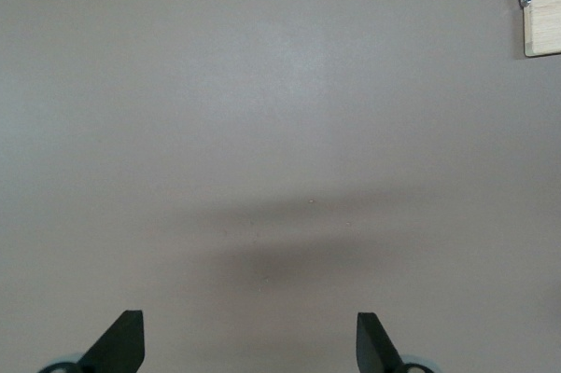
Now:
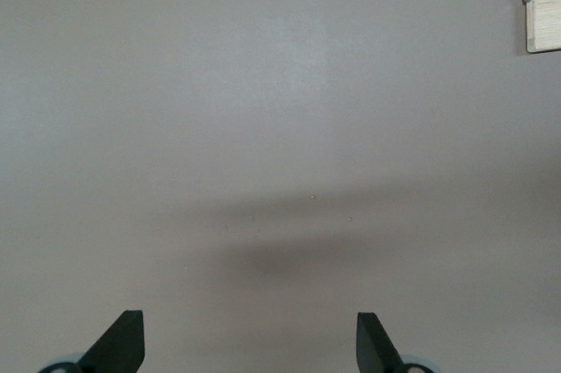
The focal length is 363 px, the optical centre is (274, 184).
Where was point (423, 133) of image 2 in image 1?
[422, 137]
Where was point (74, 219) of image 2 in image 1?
[72, 224]
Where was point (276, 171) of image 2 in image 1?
[275, 175]
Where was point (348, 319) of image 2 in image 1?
[349, 321]
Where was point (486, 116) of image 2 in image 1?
[485, 119]
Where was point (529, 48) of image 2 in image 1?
[527, 52]
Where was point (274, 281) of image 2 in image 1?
[274, 286]
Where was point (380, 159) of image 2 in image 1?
[379, 164]
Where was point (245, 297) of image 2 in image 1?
[245, 303]
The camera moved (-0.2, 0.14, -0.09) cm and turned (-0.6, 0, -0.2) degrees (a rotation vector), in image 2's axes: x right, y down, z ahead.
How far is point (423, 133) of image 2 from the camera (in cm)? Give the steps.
Same point in image 1: (422, 137)
Lens distortion: small
Corrected for the turn = (422, 137) rotated by (0.6, 0, 0.2) degrees = (422, 134)
Parallax in x = 422 - 423 = -1 px, too small to triangulate
Estimated depth ≈ 47.7 cm
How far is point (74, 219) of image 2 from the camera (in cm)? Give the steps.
Same point in image 1: (72, 224)
Lens distortion: small
Corrected for the turn = (72, 224) rotated by (0.6, 0, 0.2) degrees = (72, 219)
Parallax in x = 72 - 74 = -2 px, too small to triangulate
Estimated depth ≈ 52.0 cm
